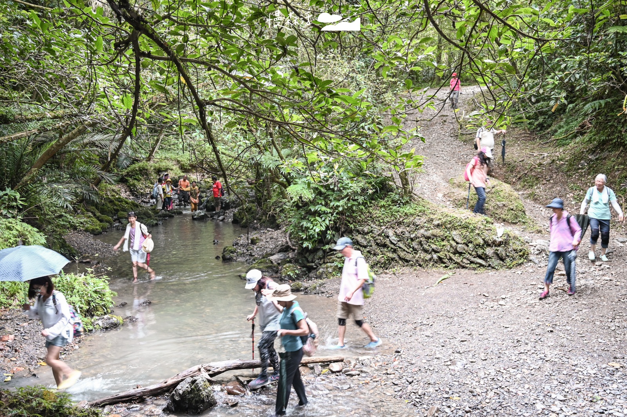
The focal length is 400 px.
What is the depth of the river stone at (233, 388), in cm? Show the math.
Endpoints: (225, 388), (244, 388)
Real size: about 28.0 cm
Apparent size = 244 - 225 = 19 px
Depth = focal length * real size / apparent size = 400 * 28.0 / 19 = 589.5 cm
